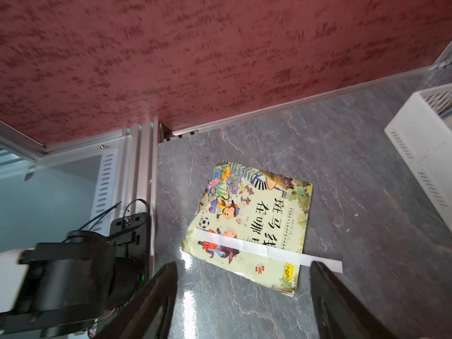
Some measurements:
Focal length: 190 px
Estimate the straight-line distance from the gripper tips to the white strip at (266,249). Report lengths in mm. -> 213 mm
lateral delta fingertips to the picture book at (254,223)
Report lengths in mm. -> 20 mm to the right
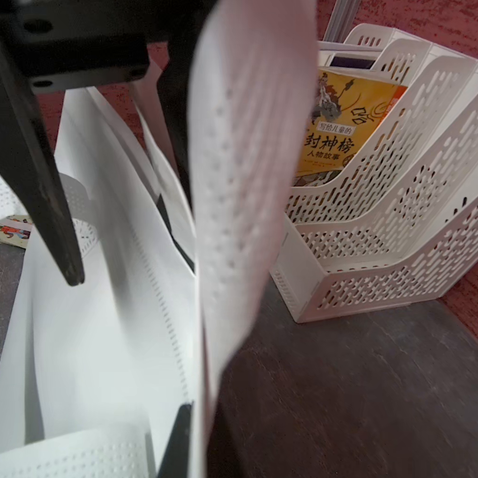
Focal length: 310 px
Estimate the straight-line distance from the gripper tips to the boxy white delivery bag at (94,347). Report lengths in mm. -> 70 mm
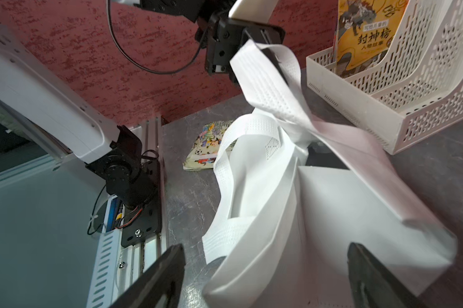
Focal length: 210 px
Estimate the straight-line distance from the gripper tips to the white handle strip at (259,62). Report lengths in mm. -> 123 mm
